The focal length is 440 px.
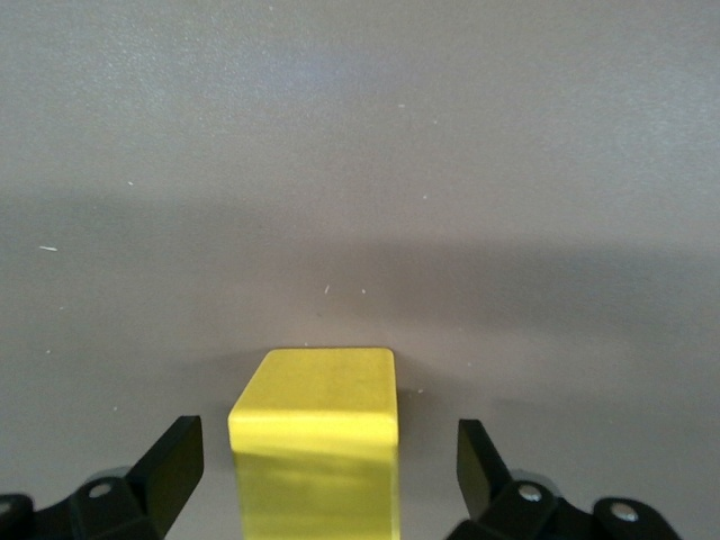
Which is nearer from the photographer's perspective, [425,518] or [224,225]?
[224,225]

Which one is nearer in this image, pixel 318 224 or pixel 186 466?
pixel 186 466

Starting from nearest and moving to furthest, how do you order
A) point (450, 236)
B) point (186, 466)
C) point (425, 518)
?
point (186, 466)
point (450, 236)
point (425, 518)

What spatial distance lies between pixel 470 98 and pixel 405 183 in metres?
0.036

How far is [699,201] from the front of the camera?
5.97 inches

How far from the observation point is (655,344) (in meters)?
0.164

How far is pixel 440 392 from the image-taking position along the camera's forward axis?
173 mm

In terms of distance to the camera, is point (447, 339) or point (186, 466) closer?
point (186, 466)

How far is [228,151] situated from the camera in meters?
0.155

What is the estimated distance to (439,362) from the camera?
0.558 feet

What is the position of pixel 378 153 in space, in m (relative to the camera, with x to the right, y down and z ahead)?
(0.006, -0.042, 0.153)

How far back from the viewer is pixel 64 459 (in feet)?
0.619

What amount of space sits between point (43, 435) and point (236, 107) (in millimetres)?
163

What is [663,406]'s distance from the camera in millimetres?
170

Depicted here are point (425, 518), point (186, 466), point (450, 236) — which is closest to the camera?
point (186, 466)

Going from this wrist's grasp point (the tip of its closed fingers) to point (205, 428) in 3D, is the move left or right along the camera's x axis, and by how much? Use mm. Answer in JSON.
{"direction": "left", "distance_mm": 55}

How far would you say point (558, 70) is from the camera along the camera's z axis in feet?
0.473

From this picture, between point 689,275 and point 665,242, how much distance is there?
0.052 feet

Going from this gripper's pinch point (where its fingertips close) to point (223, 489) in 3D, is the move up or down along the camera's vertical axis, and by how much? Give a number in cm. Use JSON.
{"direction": "down", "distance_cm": 3.5}

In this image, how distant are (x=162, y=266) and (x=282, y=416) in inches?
3.14

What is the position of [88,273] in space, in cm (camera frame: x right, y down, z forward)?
(-10.7, 0.1, 16.9)

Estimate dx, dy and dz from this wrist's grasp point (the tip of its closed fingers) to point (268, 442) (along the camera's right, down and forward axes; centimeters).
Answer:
(-1.7, -1.0, -3.7)

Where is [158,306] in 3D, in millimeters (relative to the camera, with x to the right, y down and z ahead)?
(-80, 14, 170)

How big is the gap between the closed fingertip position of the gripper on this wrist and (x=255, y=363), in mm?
40

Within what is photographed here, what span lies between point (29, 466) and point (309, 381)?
5.71 inches

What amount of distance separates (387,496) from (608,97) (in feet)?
0.484

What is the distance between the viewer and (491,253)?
0.159m
